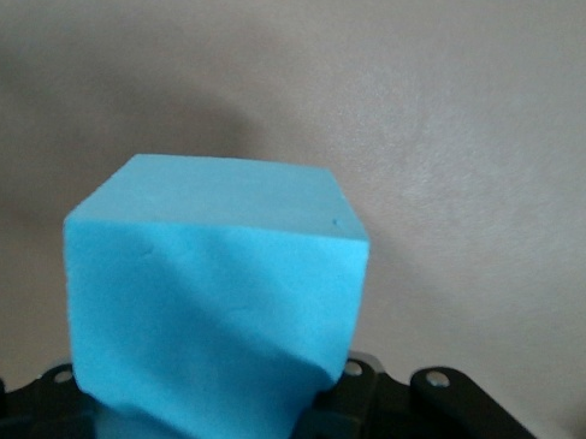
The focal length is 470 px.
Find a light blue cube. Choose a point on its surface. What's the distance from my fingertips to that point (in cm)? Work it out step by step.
Where the fingertips would meet: at (221, 324), depth ≈ 16.4 cm
Light blue cube: at (215, 270), depth ≈ 9.5 cm
Forward = object depth - fingertip depth = 9.5 - 16.4 = -6.9 cm
Right of the fingertips ≈ 0.3 cm
Down from the fingertips ≈ -3.6 cm
Straight-line distance = √(forward² + right² + down²) = √((-6.9)² + 0.3² + (-3.6)²) = 7.8 cm
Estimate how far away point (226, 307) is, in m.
0.10
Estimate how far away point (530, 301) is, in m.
0.21
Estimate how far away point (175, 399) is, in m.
0.10
